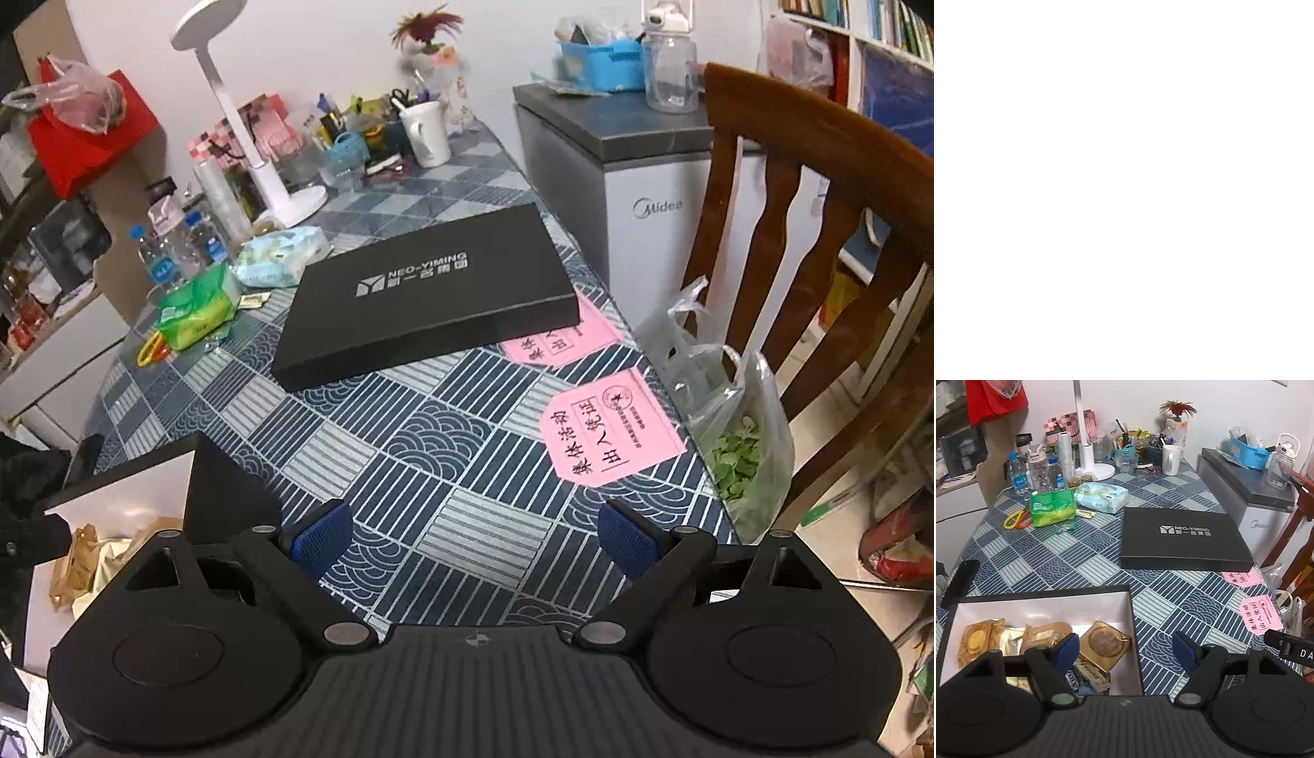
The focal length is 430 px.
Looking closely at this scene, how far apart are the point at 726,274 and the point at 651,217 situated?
0.168m

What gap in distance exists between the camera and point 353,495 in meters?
0.357

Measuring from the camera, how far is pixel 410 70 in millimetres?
859

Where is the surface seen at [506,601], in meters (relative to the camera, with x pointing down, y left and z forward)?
(0.137, -0.020, 0.277)

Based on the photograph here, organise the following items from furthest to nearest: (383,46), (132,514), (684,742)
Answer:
(383,46)
(132,514)
(684,742)

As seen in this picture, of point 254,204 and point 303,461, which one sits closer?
point 303,461

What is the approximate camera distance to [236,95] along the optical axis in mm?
791

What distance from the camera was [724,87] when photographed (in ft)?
1.233

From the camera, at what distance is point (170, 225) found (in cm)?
61.6

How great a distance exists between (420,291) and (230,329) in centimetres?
34.2

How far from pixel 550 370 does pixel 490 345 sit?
0.228 feet

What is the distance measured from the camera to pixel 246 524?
298 mm

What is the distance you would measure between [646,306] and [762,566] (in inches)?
34.16

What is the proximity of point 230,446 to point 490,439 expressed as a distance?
295 mm

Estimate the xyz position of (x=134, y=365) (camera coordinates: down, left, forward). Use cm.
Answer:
(-6.8, 63.3, 62.1)

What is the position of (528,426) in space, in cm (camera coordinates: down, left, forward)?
(2.2, -4.1, 36.0)

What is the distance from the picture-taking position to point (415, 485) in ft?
1.152

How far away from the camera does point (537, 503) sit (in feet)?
1.041

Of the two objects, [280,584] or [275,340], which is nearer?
[280,584]

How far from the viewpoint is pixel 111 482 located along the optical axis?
0.292m

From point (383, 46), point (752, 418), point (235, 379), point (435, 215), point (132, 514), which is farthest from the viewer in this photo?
point (383, 46)

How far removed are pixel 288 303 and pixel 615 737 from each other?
2.097 ft

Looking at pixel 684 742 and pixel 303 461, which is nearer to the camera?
pixel 684 742
